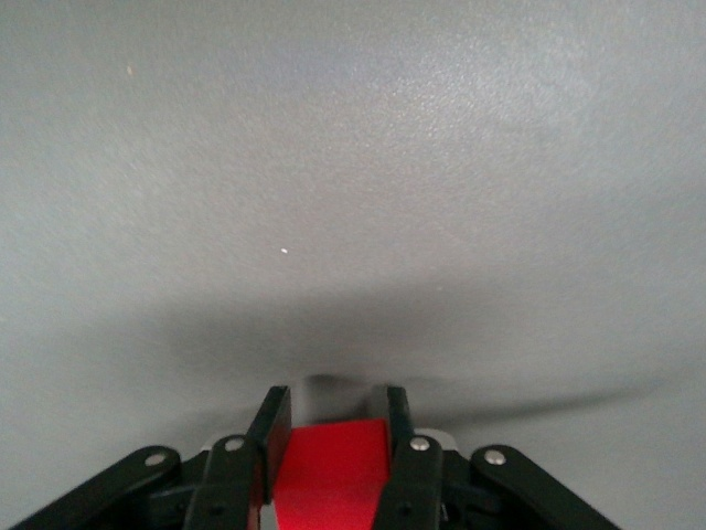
A straight line from the surface at (180, 334) to the red cube @ (331, 473) would be 8 centimetres long.
The red cube @ (331, 473) has a depth from the camera of 12 centimetres.
The Euclidean distance from the surface at (172, 417) to the surface at (649, 479) measures 19 centimetres.
The camera's distance to the surface at (41, 102) comes out to 16 centimetres.
Measured point to point, the surface at (41, 102) and the surface at (173, 176) are 6 centimetres apart.
A straight line from the surface at (557, 427) to the surface at (102, 193) would be 20 centimetres long.
